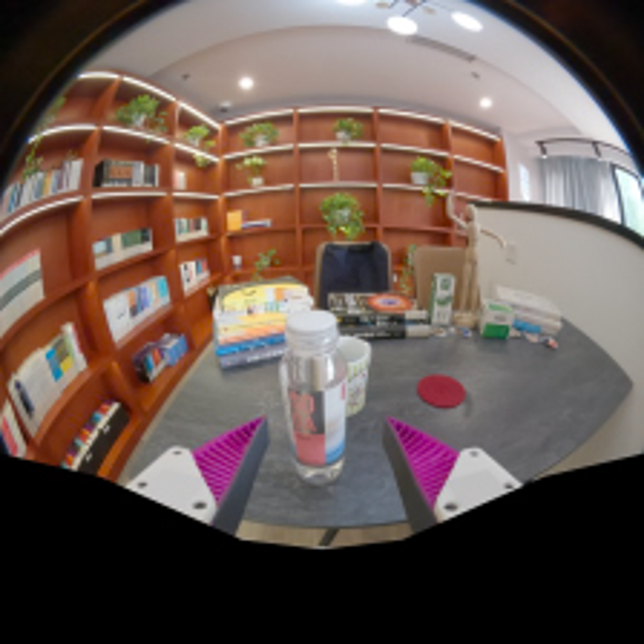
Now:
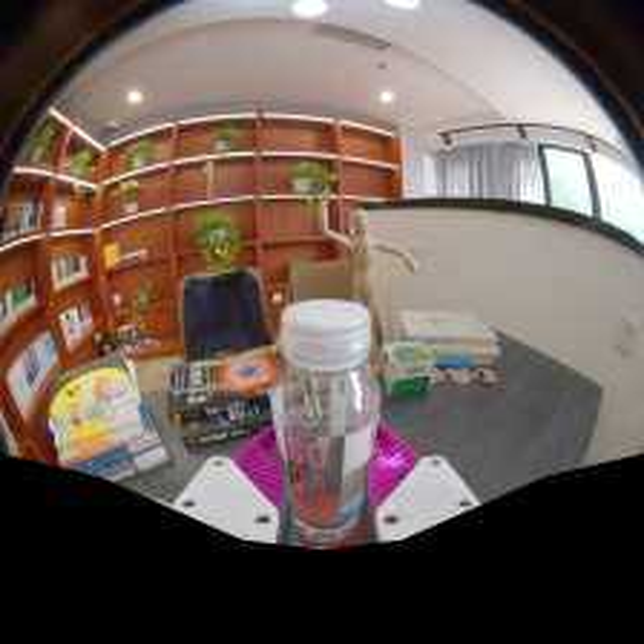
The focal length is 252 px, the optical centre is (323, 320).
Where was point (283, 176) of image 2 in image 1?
[402, 168]
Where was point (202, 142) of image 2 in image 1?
[323, 130]
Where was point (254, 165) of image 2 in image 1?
[375, 155]
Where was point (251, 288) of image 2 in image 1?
[382, 258]
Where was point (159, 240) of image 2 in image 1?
[284, 212]
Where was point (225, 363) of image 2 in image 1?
[372, 296]
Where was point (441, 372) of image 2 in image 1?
[519, 331]
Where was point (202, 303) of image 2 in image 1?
[339, 264]
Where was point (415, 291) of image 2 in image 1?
[511, 282]
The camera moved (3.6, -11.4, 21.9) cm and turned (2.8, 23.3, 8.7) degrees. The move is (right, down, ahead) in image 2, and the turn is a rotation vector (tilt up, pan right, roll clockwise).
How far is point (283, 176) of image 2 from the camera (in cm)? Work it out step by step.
Same point in image 1: (402, 168)
Lens distortion: too large to triangulate
Estimated depth ~ 211.5 cm
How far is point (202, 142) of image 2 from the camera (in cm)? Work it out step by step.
Same point in image 1: (323, 130)
Lens distortion: too large to triangulate
Estimated depth ~ 169.4 cm
